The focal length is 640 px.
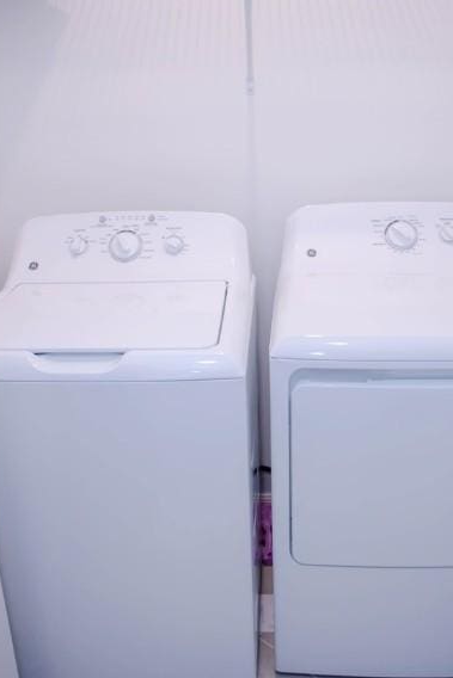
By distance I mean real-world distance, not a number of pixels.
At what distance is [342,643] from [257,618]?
25cm

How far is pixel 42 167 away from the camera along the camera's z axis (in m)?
1.96

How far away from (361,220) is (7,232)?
1099 mm

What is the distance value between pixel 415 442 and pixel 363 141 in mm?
941

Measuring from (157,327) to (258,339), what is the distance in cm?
74

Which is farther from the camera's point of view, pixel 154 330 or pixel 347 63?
pixel 347 63

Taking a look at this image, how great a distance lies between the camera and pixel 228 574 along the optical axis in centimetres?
150

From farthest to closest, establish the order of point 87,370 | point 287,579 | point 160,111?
point 160,111
point 287,579
point 87,370

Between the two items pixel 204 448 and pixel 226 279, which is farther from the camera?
pixel 226 279

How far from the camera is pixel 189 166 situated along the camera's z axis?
1.93 meters

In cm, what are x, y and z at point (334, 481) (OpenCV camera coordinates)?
(24, 32, 146)

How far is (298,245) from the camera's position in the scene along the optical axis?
5.77 ft

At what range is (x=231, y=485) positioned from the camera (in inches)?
55.2

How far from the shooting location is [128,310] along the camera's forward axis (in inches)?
59.3

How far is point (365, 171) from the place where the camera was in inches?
75.0

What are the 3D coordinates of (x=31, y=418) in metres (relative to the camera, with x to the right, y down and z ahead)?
(-0.41, 0.16, 1.37)

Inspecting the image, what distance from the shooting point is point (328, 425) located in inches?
55.4

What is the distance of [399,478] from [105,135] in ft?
4.20

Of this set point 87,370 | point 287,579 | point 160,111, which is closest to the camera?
point 87,370

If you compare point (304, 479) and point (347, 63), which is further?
point (347, 63)

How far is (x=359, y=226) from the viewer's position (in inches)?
68.9

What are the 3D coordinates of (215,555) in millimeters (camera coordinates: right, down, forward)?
(-23, 483, 1475)

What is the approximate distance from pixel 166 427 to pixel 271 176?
92cm
